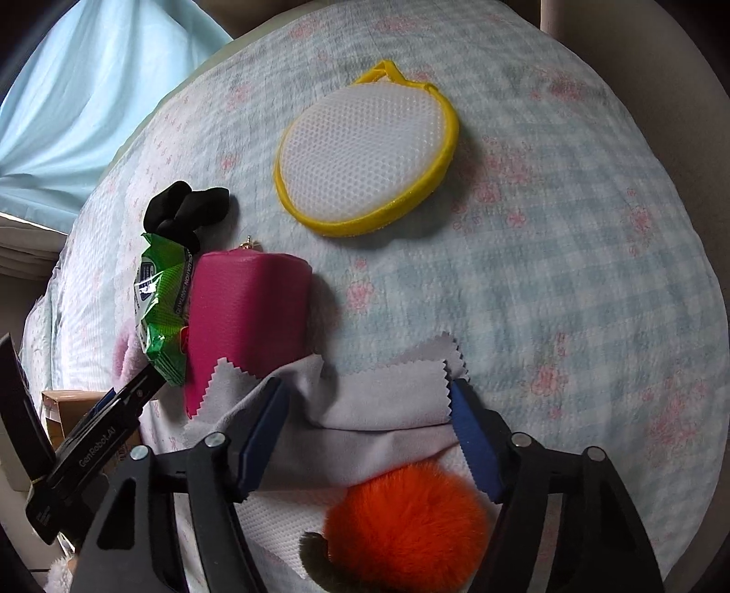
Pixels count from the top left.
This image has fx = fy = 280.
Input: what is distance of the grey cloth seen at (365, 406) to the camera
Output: 12.1 cm.
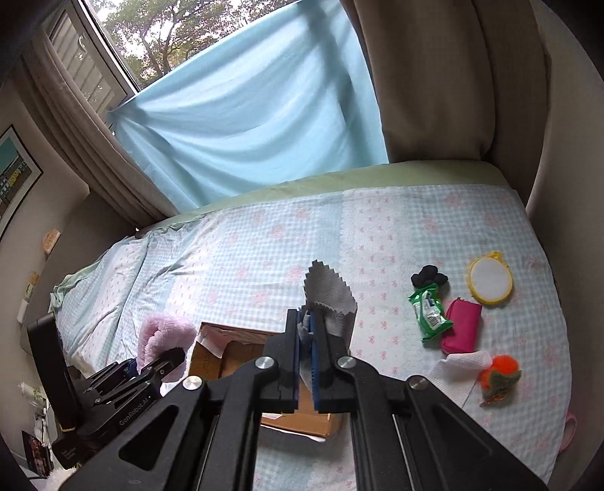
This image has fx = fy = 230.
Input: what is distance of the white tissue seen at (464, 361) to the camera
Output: 28.1 cm.
